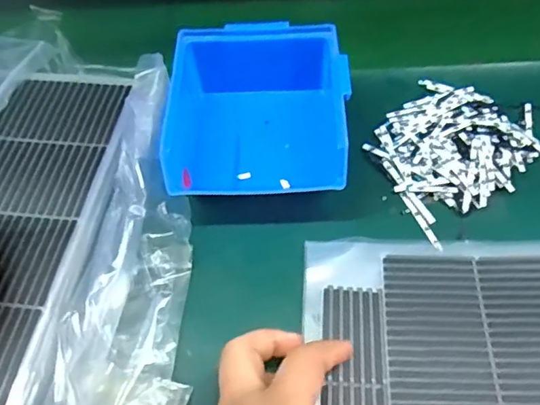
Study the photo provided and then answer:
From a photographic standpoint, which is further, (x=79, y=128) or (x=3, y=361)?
(x=79, y=128)

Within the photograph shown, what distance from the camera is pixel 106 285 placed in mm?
322

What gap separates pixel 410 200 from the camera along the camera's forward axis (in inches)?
15.16

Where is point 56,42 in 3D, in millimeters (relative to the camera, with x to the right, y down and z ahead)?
(-183, -138, 462)

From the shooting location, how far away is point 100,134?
1.311 feet

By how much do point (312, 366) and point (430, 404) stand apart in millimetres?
83

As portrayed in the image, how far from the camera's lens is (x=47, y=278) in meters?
0.34

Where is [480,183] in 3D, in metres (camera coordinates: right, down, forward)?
(0.155, -0.014, 0.381)

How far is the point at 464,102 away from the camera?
42.2 centimetres

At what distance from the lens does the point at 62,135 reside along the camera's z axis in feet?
1.32

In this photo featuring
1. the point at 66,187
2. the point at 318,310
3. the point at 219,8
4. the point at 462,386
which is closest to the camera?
the point at 462,386

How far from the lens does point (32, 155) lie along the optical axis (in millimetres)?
395

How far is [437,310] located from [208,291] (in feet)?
0.50

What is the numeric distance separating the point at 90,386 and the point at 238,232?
136mm

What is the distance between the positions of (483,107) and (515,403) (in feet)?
0.77

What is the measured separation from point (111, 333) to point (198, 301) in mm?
59

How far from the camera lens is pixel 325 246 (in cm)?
37.1

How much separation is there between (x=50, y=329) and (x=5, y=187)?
118 mm

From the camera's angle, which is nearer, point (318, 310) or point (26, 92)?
point (318, 310)

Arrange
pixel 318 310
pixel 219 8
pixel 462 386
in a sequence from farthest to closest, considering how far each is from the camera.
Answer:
1. pixel 219 8
2. pixel 318 310
3. pixel 462 386

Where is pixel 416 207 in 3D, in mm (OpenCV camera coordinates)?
(108, 4, 383)

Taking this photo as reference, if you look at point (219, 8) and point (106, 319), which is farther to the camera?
point (219, 8)

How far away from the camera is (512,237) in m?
0.36
